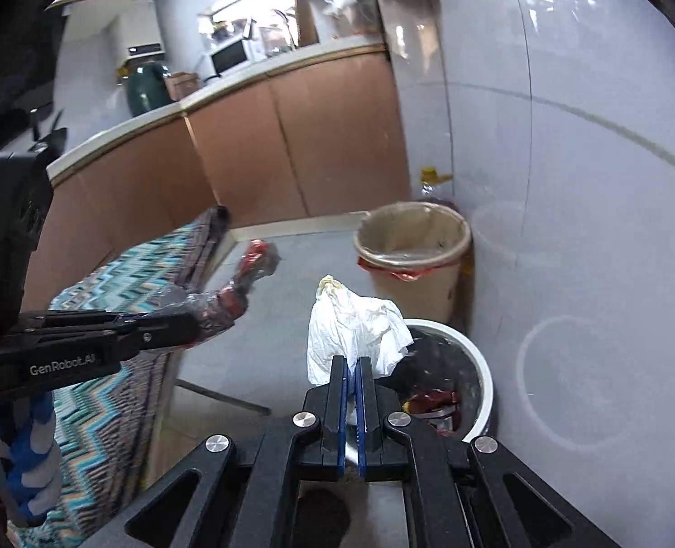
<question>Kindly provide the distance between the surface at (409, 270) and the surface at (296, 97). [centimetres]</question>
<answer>78.5cm</answer>
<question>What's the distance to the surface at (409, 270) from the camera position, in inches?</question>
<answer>20.7in</answer>
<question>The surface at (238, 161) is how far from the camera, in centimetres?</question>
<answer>108.8cm</answer>
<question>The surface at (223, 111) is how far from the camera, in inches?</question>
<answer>37.0in</answer>
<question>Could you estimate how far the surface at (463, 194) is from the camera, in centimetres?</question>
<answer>62.2cm</answer>
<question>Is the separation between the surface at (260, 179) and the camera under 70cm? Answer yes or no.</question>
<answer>No</answer>
